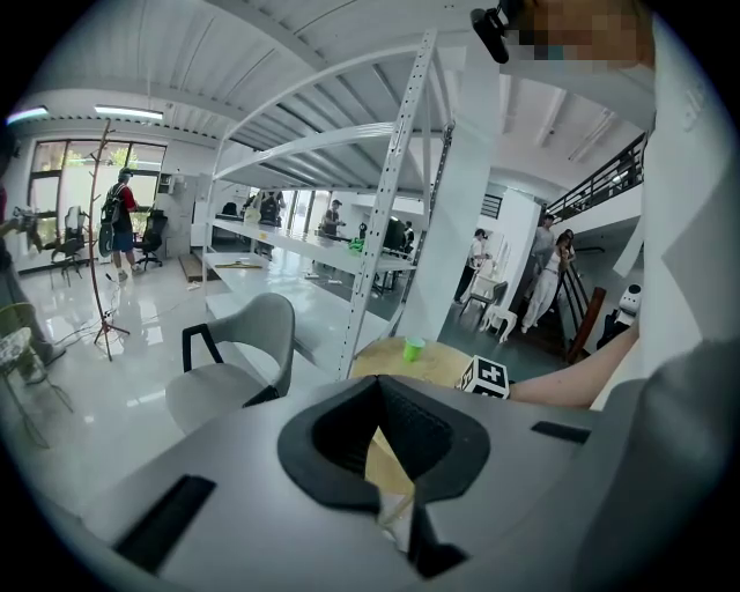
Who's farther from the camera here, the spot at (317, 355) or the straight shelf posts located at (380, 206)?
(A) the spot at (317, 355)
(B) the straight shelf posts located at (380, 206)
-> (A)
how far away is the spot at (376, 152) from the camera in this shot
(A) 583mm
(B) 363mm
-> (A)
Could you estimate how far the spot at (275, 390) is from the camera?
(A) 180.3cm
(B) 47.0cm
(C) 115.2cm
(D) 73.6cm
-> (B)
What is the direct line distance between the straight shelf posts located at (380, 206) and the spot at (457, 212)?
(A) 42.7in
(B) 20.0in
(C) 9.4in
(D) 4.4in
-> (B)
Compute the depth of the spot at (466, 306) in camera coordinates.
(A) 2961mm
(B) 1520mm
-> (A)
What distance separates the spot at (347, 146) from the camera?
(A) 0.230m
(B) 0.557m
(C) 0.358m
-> (B)
